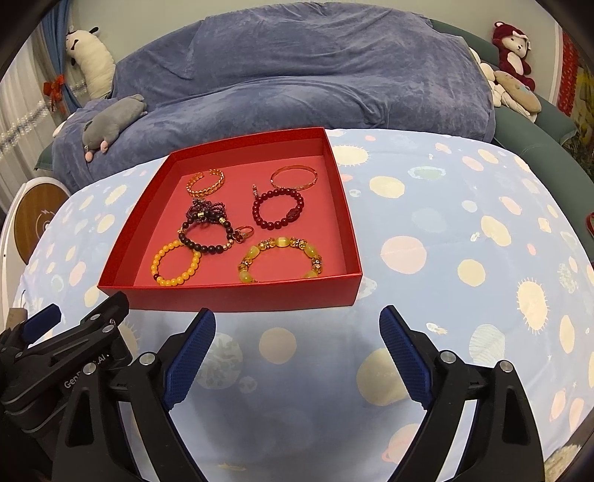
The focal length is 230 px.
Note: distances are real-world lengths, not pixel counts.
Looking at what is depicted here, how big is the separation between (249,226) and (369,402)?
0.206 m

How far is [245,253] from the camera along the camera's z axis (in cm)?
22.8

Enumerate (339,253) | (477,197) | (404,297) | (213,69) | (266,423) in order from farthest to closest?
(213,69)
(477,197)
(339,253)
(404,297)
(266,423)

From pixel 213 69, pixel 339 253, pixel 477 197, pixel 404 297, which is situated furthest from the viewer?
pixel 213 69

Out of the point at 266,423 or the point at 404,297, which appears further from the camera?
the point at 404,297

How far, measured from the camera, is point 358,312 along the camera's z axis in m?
0.179

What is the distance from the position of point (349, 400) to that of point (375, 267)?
119mm

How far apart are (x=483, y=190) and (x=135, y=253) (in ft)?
1.602

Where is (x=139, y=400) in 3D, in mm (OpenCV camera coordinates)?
(-46, 45, 42)

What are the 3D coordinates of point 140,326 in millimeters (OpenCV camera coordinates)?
(-159, 85, 183)

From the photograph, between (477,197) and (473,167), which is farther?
(473,167)

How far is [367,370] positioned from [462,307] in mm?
107

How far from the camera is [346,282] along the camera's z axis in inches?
5.92

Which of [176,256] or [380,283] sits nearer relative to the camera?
[380,283]

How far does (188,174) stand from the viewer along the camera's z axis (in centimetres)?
34.2

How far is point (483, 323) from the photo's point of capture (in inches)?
5.93

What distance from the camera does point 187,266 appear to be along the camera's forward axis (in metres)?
0.224

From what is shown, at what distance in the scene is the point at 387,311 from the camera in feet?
0.319

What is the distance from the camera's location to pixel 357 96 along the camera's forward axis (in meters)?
0.720

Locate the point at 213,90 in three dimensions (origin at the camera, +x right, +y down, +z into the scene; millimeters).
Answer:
(-431, -791, 959)

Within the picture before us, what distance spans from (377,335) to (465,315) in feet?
0.293

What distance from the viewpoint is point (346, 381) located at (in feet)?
0.473

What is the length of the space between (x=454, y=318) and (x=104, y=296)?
1.256 ft
